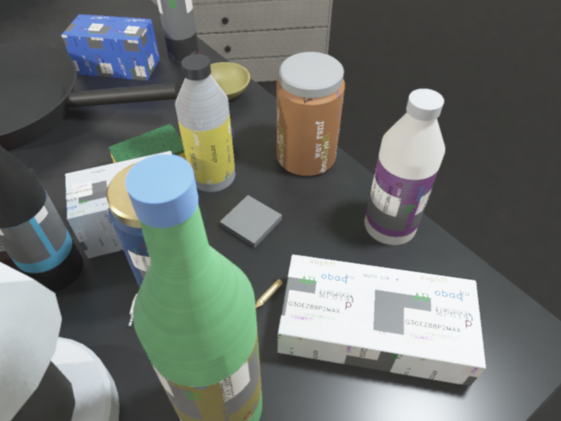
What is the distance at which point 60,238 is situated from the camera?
476 mm

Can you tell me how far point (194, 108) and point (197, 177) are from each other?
10.6 cm

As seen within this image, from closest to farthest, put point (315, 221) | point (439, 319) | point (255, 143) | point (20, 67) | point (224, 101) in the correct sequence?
point (439, 319) → point (224, 101) → point (315, 221) → point (255, 143) → point (20, 67)

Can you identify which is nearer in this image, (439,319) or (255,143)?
(439,319)

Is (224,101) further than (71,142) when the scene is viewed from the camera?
No

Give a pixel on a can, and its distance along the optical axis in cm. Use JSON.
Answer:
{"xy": [177, 14], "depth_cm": 72.1}

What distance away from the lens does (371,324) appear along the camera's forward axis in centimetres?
44.5

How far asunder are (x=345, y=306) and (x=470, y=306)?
4.56 inches

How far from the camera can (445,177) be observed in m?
1.735

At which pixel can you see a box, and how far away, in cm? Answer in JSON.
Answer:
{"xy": [382, 319], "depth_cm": 44.8}

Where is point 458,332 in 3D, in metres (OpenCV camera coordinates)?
(0.160, 0.110, 0.441)

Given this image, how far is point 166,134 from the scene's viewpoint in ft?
2.031

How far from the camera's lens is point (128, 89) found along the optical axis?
2.110ft

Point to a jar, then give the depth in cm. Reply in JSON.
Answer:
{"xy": [308, 112], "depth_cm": 53.8}

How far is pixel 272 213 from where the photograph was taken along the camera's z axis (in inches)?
22.58

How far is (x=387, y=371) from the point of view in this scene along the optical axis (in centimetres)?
46.0

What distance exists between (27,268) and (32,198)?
0.093 m

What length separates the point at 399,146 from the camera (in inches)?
18.01

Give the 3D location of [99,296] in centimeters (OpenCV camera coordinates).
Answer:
(-19.6, 9.3, 50.9)

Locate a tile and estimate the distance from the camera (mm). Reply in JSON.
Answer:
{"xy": [251, 220], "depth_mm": 566}

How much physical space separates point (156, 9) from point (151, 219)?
2.705 ft
